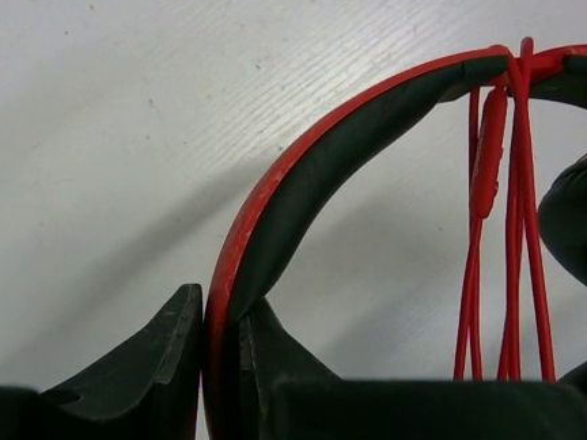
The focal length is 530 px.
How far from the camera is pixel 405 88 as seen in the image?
0.14 meters

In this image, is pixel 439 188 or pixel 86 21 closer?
pixel 86 21

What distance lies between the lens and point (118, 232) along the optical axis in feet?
1.02

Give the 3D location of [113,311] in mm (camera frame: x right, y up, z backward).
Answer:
(-109, -56, -312)

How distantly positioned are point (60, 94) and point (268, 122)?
124 mm

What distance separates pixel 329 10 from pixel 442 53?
0.08 m

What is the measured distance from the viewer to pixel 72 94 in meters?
0.30

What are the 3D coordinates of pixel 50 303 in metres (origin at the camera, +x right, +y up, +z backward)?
(-0.146, -0.050, -0.305)

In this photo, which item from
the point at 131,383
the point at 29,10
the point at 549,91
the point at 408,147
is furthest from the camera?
the point at 408,147

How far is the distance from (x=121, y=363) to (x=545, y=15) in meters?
0.36

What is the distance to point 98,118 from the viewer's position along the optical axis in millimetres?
306

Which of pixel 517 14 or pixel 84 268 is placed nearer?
pixel 84 268

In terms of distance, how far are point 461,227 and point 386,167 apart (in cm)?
6.3

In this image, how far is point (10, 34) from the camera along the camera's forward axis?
29.4 cm

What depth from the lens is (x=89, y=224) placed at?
12.09 inches

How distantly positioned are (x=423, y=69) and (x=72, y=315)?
0.25m

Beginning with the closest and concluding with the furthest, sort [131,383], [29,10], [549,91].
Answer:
[131,383], [549,91], [29,10]

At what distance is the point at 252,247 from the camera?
0.408ft

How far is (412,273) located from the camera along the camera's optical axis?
0.35m

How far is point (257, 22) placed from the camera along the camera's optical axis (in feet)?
1.05

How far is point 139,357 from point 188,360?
18 millimetres

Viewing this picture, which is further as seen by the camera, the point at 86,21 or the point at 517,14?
the point at 517,14

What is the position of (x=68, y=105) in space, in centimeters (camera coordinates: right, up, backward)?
(-13.2, 6.8, -30.2)
